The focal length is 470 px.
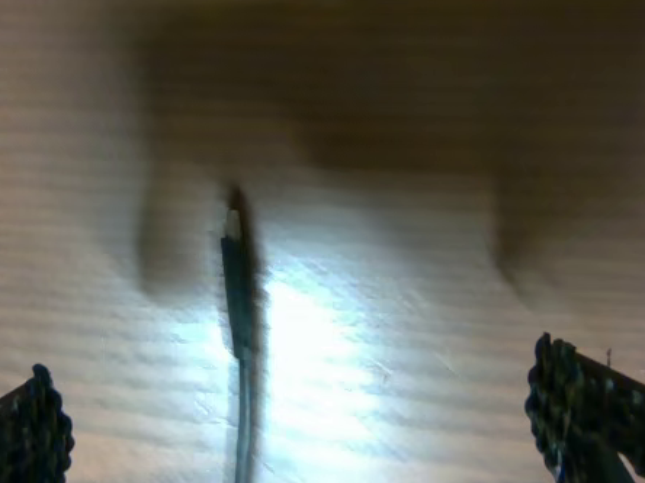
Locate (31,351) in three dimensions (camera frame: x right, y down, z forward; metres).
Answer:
(-0.085, 0.032, 0.131)

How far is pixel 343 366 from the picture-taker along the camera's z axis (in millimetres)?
131

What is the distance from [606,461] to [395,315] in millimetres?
61

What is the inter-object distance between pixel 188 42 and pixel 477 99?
67mm

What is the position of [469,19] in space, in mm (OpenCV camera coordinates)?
(32, -48, 104)

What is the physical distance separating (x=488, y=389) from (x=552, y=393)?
0.037 meters

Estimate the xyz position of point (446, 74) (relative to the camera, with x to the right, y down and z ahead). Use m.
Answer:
(0.027, -0.037, 0.107)

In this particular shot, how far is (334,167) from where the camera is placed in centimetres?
11.4

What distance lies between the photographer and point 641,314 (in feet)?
0.412

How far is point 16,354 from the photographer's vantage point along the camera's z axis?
13.1 centimetres

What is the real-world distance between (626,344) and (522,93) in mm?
72

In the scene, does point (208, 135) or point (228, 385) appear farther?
point (228, 385)

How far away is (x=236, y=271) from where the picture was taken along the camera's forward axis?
12.2 centimetres

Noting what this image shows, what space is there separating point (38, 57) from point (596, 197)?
0.448 feet

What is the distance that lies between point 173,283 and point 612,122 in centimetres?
11.2

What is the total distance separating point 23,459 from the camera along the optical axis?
0.262 feet

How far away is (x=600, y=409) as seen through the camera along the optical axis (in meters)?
0.087

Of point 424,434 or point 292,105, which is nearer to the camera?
point 292,105

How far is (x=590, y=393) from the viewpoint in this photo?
0.292 ft

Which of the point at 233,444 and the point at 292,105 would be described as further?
the point at 233,444

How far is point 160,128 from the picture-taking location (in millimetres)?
111
